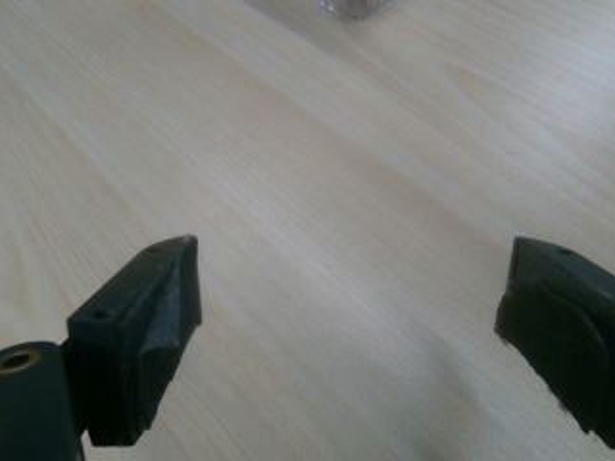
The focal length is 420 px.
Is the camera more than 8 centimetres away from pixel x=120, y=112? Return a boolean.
true
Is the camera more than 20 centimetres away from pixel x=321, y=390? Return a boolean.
false
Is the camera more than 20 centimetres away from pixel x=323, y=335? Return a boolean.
false
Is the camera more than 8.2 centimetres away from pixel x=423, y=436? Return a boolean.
true
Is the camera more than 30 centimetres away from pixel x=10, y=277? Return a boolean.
false
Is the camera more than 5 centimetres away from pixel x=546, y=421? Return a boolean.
true
